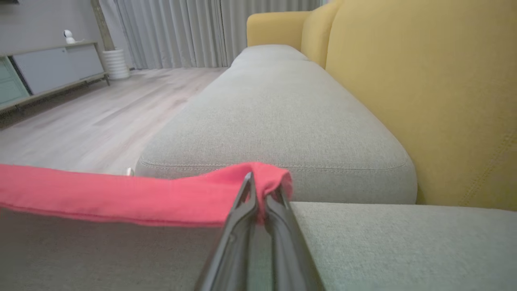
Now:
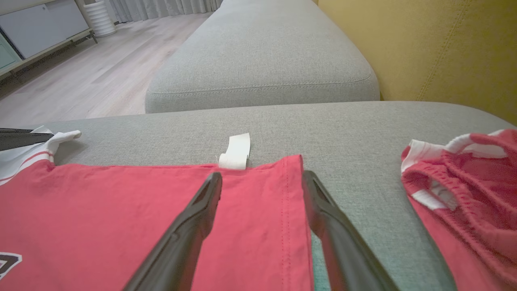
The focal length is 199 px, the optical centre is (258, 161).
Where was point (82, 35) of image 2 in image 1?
[96, 77]
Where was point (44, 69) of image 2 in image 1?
[50, 105]
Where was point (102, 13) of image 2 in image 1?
[119, 60]
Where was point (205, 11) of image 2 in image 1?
[216, 66]
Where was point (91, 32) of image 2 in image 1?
[105, 75]
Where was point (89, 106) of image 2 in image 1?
[83, 150]
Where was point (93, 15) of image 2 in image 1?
[110, 60]
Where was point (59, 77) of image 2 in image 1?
[63, 115]
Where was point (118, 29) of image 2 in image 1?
[132, 74]
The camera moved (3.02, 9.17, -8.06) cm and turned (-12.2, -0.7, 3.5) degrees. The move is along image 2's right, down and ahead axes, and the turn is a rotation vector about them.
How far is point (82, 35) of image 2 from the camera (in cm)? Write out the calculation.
In image 1: (96, 77)
Lens distortion: too large to triangulate
Estimated depth ≈ 207.2 cm
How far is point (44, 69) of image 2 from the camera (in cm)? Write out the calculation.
In image 1: (50, 105)
Lens distortion: too large to triangulate
Estimated depth ≈ 177.1 cm
